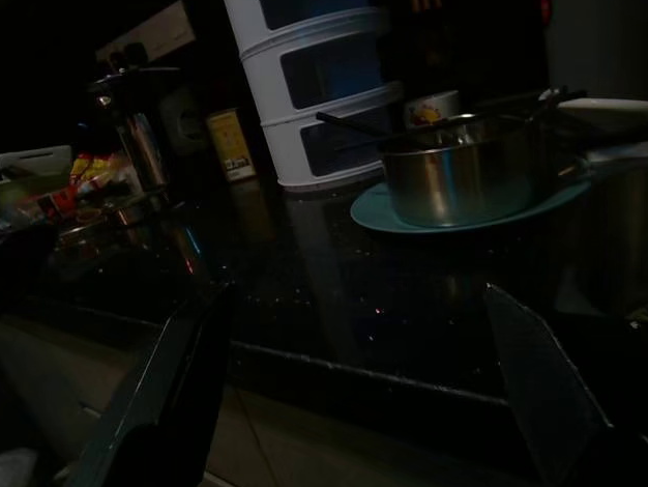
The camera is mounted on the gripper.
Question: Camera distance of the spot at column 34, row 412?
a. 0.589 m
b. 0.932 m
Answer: b.

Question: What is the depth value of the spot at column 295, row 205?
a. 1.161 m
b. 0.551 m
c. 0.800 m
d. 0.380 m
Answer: b.

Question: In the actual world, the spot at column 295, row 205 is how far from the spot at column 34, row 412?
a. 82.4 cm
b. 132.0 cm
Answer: a.

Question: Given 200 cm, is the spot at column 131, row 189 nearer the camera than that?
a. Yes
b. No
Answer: a.

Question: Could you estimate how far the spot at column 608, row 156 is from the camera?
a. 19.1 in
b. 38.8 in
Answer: a.

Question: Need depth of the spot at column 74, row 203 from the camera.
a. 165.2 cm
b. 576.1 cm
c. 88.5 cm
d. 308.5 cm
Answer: c.

